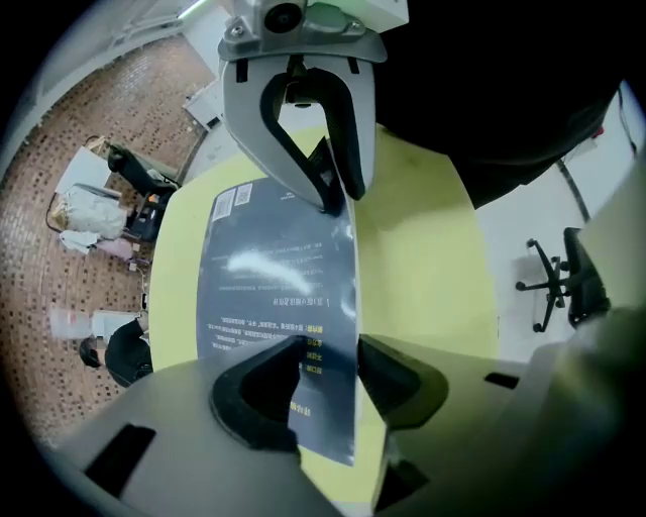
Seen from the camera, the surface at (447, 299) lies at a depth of 13.4 cm.
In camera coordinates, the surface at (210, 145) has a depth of 179.7 cm.
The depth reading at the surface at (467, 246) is 13.7 cm.
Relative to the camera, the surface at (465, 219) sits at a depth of 14.3 cm.
